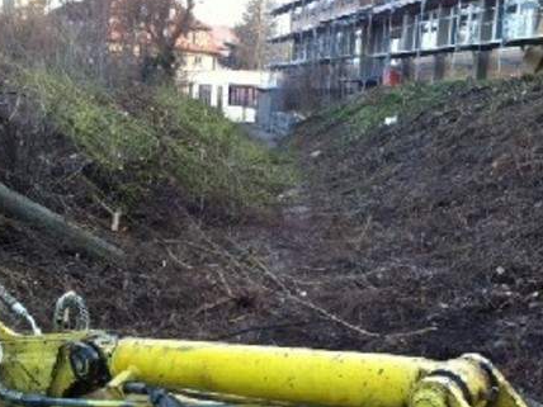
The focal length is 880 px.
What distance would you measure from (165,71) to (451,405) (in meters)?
26.8

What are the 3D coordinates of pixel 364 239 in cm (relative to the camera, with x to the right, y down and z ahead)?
(125, 48, 1183)

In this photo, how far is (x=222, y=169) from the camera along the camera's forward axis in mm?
13684

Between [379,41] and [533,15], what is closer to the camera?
[533,15]

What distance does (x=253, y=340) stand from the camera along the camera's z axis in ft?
23.8

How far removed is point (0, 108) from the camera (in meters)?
10.1

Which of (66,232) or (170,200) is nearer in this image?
(66,232)

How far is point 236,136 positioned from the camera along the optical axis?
19.2 m

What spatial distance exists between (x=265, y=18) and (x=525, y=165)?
2434 inches

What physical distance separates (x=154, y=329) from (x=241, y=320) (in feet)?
2.58

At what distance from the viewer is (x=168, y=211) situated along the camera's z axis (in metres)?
11.4

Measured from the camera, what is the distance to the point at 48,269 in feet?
27.5

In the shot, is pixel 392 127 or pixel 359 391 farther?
pixel 392 127

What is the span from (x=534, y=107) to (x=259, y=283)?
8.91m

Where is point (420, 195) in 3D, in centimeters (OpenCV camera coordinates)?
(233, -12, 1377)

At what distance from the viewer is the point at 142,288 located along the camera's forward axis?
8357 mm

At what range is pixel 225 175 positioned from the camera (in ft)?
44.5

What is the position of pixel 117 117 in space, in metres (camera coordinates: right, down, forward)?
(-2.24, -1.25, 12.86)

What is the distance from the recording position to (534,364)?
6.10m

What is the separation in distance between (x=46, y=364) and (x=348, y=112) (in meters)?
27.0

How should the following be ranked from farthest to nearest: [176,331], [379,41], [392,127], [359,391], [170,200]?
[379,41] > [392,127] > [170,200] > [176,331] > [359,391]

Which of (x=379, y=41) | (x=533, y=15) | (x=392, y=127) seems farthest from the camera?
(x=379, y=41)

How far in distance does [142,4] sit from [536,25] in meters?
14.0
